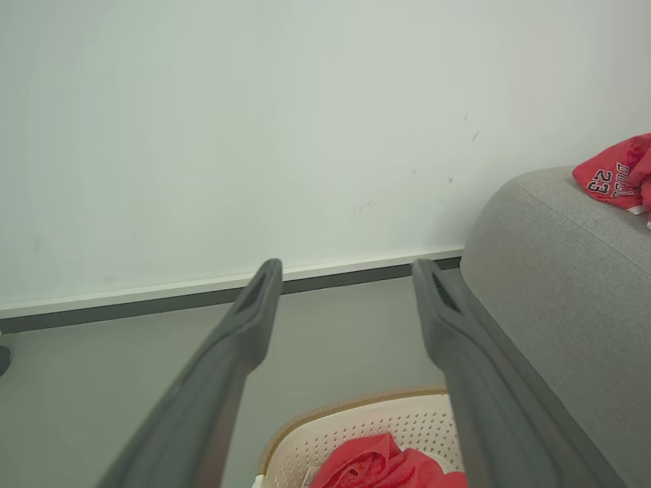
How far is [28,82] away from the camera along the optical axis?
44.0cm

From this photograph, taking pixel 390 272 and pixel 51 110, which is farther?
pixel 390 272

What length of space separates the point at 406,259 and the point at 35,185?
0.684 m

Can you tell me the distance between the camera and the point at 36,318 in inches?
24.44

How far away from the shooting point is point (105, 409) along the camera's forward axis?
0.520 meters

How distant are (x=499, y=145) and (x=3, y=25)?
0.793m

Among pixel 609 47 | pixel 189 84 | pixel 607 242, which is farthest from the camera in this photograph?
pixel 609 47

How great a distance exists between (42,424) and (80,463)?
103 mm

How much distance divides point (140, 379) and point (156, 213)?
289 mm

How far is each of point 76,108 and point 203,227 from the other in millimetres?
247

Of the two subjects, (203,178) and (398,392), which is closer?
(398,392)

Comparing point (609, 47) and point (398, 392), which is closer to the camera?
point (398, 392)

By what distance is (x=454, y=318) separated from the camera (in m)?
0.092

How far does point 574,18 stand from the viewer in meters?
0.540

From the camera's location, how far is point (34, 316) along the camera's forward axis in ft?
2.024

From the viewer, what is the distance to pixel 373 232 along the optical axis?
699 millimetres

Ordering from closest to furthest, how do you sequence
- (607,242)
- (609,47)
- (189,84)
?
(607,242) < (189,84) < (609,47)

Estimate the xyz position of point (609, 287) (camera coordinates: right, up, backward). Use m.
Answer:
(0.350, -0.053, -0.371)

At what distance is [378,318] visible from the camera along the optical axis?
2.254 ft

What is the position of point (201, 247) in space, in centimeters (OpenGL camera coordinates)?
(-23.1, -0.7, -62.8)

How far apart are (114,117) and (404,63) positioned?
447 mm

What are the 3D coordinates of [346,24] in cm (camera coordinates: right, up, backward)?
(3.1, 32.2, -48.5)

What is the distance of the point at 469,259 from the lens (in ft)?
1.987
